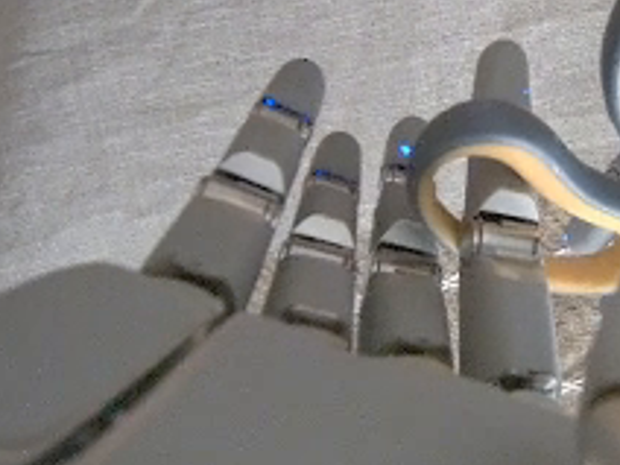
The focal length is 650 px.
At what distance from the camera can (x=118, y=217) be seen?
57.0 cm

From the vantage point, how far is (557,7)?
48.0 centimetres

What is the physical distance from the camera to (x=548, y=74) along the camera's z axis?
19.29 inches

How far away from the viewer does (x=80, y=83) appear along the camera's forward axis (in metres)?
0.555

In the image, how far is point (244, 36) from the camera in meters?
0.529
